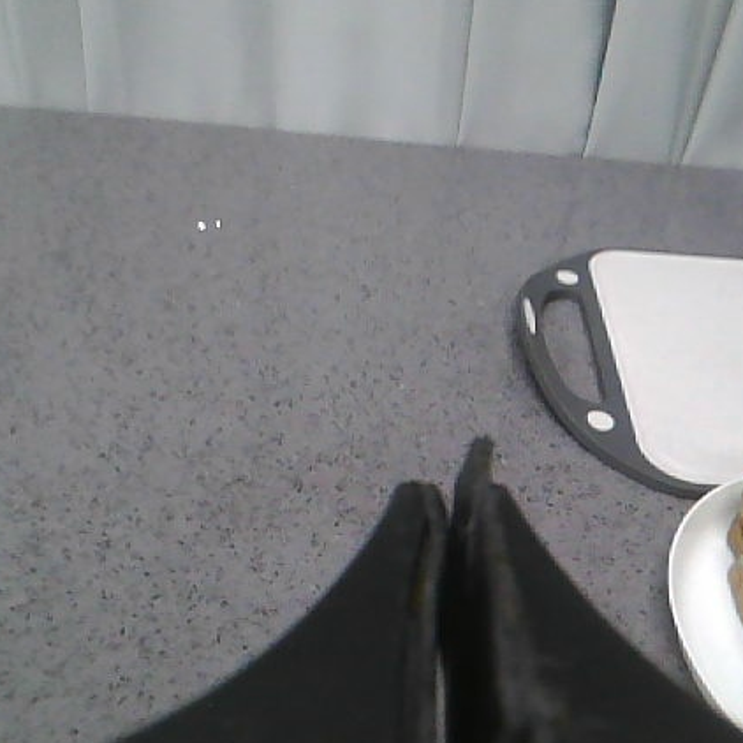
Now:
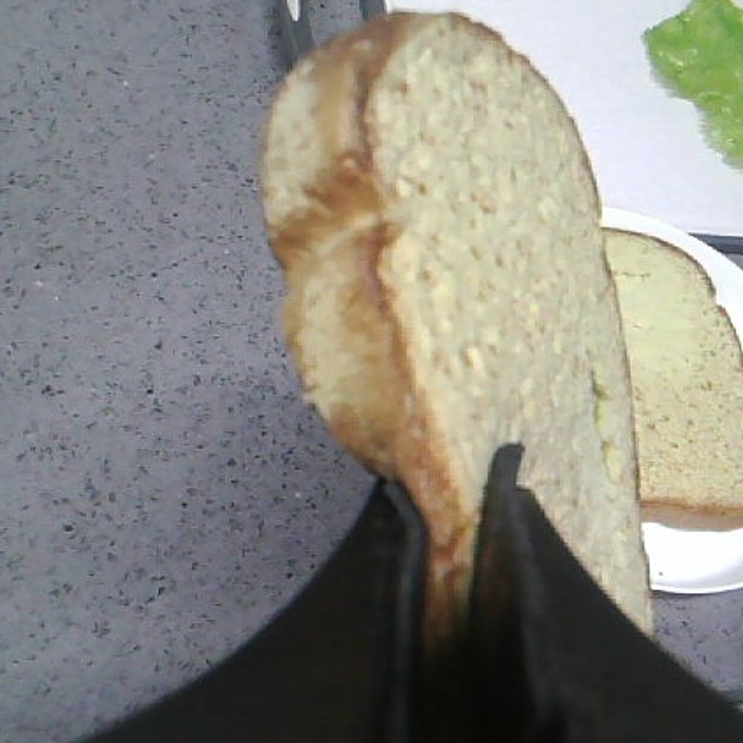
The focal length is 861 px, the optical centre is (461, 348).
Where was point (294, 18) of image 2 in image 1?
[532, 334]
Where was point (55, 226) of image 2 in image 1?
[349, 492]
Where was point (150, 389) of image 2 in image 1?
hidden
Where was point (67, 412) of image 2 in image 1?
hidden
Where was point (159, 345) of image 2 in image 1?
hidden
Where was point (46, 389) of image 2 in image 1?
hidden
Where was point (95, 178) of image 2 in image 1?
[380, 457]
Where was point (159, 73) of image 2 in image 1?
[427, 378]
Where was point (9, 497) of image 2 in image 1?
hidden
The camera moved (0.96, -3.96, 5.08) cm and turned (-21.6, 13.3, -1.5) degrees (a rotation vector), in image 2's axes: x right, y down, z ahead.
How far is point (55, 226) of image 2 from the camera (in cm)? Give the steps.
Match in image 1: (349, 492)
Lens distortion: small
Corrected for the turn = (349, 492) rotated by (21.6, -13.3, 1.5) degrees = (131, 155)
Parallax in x = 131 - 55 = 76 px
Pixels from centre = 131 - 461 = -330 px
Depth = (focal length · move right - pixels from centre · move ahead) / parallax = (861 · 0.96 - (-330) · 5.08) / 76 = (826.56 - (-1676.4)) / 76 = 2502.96 / 76 = 32.9 cm
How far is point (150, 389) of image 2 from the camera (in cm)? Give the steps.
Match in image 1: hidden, so can't triangulate
Depth ≈ 31.4 cm
